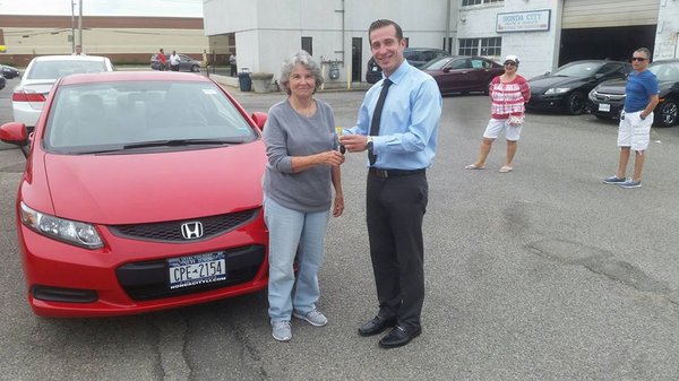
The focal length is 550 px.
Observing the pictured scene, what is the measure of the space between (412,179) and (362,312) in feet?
3.57

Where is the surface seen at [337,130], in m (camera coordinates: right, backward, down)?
(-0.01, -3.03, -0.33)

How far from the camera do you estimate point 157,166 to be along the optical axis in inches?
139

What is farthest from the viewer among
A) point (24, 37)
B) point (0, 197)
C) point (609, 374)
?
point (24, 37)

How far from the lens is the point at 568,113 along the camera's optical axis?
14008mm

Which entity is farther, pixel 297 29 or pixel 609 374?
pixel 297 29

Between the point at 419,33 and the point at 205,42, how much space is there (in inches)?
1668

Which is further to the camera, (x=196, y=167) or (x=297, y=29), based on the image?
(x=297, y=29)

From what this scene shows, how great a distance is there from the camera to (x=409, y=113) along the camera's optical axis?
294 cm

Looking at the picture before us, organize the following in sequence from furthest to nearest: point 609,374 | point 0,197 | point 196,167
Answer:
point 0,197
point 196,167
point 609,374

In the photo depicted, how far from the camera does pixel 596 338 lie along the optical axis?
130 inches

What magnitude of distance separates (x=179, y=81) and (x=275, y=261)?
88.6 inches

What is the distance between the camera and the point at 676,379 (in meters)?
2.88

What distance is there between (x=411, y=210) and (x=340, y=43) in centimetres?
2336

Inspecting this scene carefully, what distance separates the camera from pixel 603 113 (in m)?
12.1

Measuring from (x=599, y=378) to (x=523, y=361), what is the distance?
1.25ft

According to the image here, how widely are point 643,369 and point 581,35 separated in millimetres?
23280

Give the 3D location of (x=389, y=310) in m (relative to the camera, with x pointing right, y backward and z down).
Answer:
(0.31, -3.39, 0.74)

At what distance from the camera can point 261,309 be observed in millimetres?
3656

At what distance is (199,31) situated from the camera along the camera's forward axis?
63.5m

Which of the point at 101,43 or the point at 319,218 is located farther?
the point at 101,43

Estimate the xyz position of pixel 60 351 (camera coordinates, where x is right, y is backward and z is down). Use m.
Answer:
(-1.59, -3.15, 0.92)

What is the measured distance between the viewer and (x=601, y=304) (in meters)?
3.73
